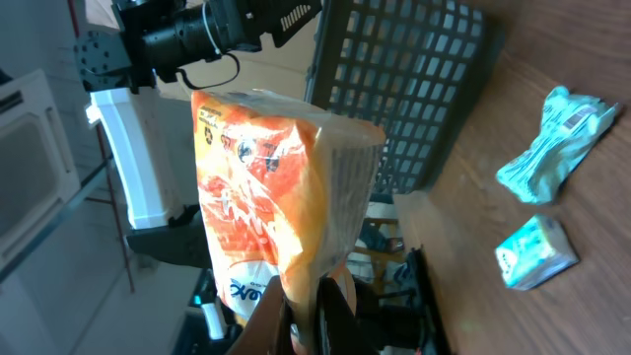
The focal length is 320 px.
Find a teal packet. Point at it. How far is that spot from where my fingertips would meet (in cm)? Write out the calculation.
Where the fingertips would meet: at (311, 293), depth ≈ 9.5 cm
Teal packet: at (535, 254), depth ≈ 31.2 cm
Forward = object depth - fingertip depth = 31.2 - 9.5 = 21.7 cm
Right of the fingertips ≈ 22.0 cm
Down from the fingertips ≈ 4.3 cm
Distance = √(forward² + right² + down²) = √(21.7² + 22.0² + 4.3²) = 31.2 cm
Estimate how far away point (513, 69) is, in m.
0.445
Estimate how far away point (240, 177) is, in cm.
8.6
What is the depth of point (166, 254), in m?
0.420
